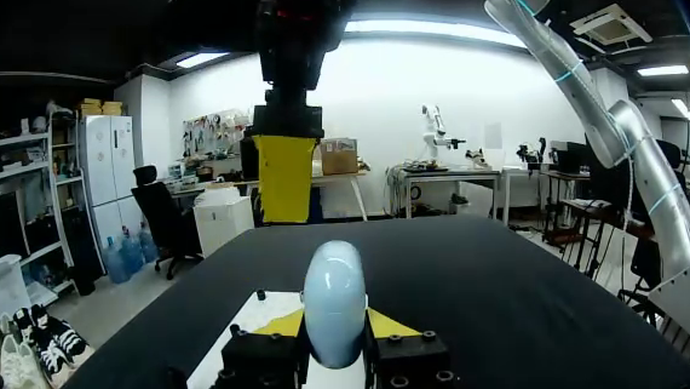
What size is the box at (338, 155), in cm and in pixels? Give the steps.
Actual size ≈ 34.9 cm
Endpoints: (338, 138), (340, 173)
Size in the image = sqrt((340 - 338)^2 + (173 - 138)^2) = 35 px
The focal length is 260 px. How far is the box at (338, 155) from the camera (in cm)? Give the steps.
Depth = focal length * actual size / size in the image = 260 * 34.9 / 35 = 259.3 cm
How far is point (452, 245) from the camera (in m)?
0.474
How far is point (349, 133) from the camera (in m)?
2.968
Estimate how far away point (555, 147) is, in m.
2.492
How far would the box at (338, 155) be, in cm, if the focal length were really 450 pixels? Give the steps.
Depth = focal length * actual size / size in the image = 450 * 34.9 / 35 = 448.7 cm
